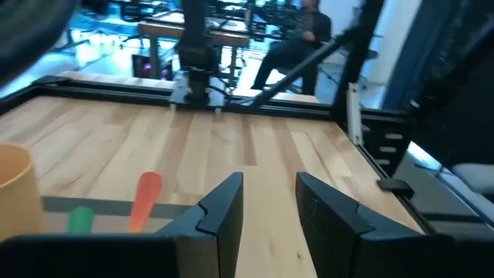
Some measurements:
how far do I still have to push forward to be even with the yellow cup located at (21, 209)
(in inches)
Close to 3.8 inches.
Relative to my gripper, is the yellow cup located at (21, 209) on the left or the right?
Left.
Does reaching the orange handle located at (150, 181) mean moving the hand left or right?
Hmm, left.
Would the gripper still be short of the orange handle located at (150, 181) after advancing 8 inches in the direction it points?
No.
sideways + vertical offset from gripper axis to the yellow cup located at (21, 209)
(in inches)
The in-plane displacement from the gripper axis to the yellow cup located at (21, 209) amounts to 8.7 inches to the left and 3.2 inches down.
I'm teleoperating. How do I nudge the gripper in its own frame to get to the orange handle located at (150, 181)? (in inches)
Shift 3.7 inches to the left, 1.9 inches down and 3.6 inches forward.
